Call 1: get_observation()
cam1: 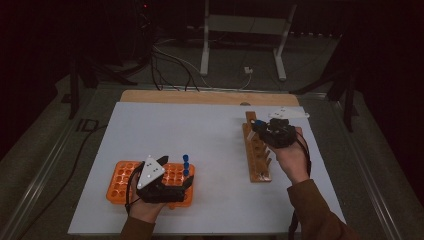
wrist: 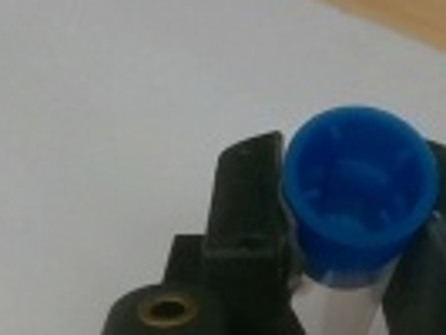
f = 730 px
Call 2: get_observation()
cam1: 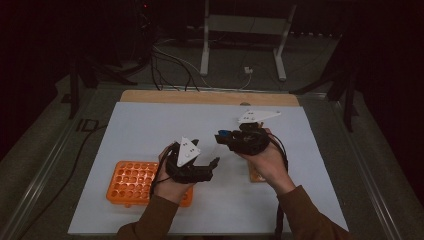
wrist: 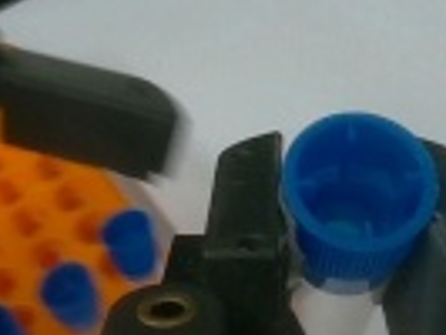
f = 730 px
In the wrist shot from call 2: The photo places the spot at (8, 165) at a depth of three hundred forty-two millimetres.
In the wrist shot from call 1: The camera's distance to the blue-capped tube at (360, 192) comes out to eighty-nine millimetres.
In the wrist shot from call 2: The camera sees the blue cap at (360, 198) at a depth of ninety millimetres.
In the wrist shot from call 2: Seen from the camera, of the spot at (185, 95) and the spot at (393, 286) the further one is the spot at (185, 95).
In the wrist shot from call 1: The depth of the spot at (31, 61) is three hundred ninety millimetres.
